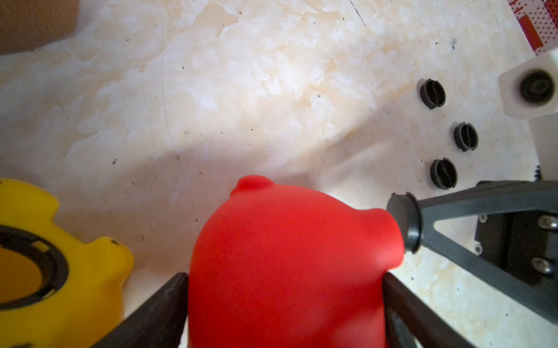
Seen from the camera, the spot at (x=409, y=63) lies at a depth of 25.0 cm.
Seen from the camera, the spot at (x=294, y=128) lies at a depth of 19.1 cm.
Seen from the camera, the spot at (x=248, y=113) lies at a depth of 18.0 cm.
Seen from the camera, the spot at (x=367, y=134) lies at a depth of 21.5 cm.
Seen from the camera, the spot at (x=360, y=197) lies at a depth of 20.1 cm.
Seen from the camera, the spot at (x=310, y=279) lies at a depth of 7.2 cm.
